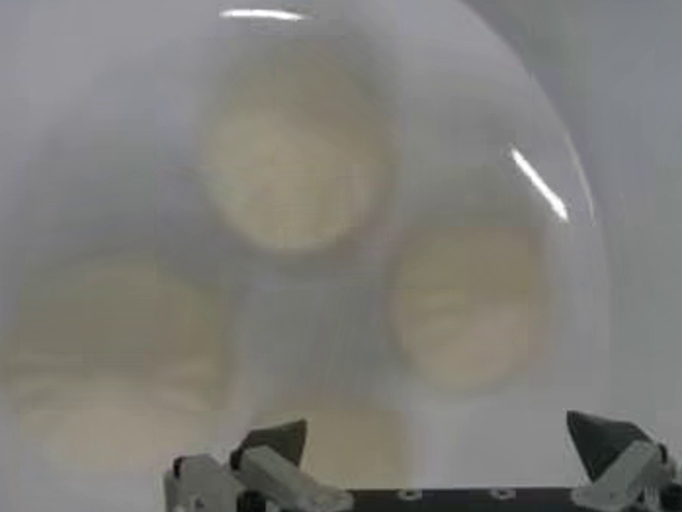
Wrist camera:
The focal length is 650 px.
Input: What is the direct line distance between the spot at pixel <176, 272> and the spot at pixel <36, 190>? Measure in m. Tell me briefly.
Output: Just about 0.060 m.
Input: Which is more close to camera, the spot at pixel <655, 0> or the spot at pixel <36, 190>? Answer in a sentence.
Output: The spot at pixel <36, 190> is closer.
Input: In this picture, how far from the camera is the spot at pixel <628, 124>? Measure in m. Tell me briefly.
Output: Approximately 0.344 m.
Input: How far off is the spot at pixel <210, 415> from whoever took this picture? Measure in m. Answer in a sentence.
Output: The spot at pixel <210, 415> sits about 0.278 m away.
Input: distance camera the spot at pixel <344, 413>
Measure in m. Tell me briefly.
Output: Looks like 0.293 m.
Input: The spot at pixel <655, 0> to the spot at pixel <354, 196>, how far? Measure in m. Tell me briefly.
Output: approx 0.216 m
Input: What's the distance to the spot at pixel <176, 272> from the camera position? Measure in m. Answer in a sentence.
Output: The camera is 0.275 m from the spot at pixel <176, 272>.
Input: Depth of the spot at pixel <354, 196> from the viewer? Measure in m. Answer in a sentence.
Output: I'd estimate 0.295 m.
